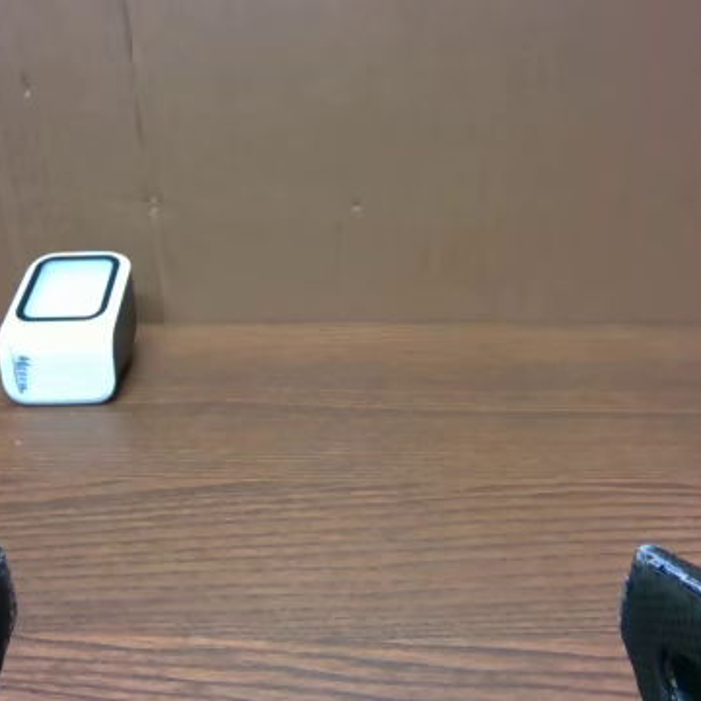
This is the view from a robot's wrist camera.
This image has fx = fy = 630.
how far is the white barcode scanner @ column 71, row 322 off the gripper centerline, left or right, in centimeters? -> It's 19.2 cm to the left.
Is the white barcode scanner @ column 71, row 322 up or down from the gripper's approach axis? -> It's down.
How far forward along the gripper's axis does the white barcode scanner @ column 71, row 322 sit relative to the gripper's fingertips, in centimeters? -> Something like 38.3 cm.
